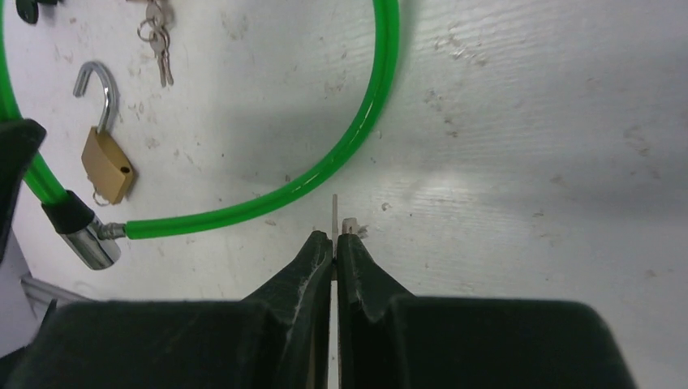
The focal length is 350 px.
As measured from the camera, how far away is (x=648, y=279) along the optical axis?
0.167m

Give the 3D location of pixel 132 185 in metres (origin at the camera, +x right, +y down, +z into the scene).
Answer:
(-0.220, -0.008, 0.368)

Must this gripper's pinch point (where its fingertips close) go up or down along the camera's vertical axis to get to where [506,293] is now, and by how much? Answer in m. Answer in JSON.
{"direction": "down", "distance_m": 0.040}

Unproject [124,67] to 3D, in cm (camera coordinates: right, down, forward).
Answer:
(-19.6, -11.4, 31.5)

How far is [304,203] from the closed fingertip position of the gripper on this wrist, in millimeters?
113

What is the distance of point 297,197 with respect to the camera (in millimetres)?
240

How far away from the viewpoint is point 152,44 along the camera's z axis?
0.282 meters

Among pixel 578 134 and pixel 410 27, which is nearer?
pixel 578 134

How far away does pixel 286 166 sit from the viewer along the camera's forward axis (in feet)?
0.843

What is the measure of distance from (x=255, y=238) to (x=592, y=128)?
243mm

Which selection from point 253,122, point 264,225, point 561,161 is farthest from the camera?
point 264,225

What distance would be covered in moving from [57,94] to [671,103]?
0.521 m

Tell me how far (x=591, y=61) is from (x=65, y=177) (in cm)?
54.5

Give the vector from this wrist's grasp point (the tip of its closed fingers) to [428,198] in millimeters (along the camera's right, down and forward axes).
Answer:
(55, -16, 61)

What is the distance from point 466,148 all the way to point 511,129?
0.94 inches

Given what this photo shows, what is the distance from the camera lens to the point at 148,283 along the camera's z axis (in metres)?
0.417

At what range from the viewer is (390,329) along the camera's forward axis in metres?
0.038

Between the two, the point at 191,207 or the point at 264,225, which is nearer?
the point at 264,225

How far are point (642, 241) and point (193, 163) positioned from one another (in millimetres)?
312

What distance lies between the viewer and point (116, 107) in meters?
0.340

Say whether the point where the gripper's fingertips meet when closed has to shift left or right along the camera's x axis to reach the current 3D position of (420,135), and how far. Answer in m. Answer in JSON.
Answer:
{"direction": "right", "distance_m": 0.048}

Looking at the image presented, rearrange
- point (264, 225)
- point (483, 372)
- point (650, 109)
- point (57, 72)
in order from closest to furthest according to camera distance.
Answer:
1. point (483, 372)
2. point (650, 109)
3. point (264, 225)
4. point (57, 72)

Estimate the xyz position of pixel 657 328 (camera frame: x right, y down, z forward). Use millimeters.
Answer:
(156, 66, 172)

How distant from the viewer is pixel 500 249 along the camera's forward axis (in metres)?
0.198

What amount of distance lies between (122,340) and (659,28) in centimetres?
19.9

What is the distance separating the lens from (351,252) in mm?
113

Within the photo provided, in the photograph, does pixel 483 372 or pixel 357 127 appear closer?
pixel 483 372
